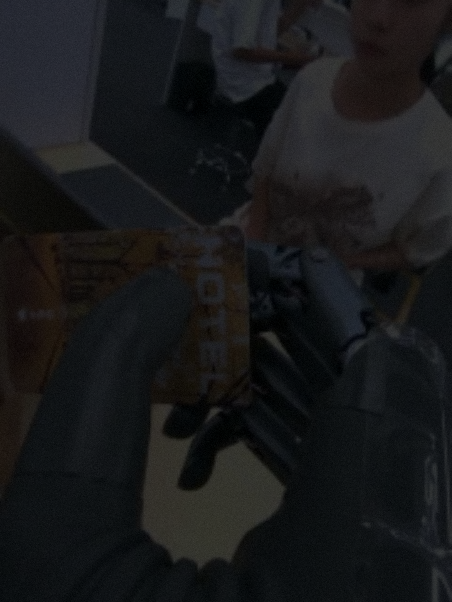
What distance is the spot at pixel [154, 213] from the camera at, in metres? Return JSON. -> {"value_m": 0.6}
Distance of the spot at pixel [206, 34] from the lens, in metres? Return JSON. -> {"value_m": 2.6}
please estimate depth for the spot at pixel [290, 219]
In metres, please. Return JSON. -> {"value_m": 0.9}
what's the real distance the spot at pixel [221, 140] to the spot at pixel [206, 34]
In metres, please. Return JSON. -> {"value_m": 0.7}
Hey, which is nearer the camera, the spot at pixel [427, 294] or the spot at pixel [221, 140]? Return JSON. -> {"value": "spot at pixel [427, 294]"}
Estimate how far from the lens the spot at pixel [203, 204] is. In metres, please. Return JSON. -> {"value_m": 2.1}
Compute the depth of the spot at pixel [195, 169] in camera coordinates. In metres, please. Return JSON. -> {"value_m": 2.3}
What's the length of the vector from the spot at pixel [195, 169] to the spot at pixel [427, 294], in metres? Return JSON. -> {"value_m": 1.5}
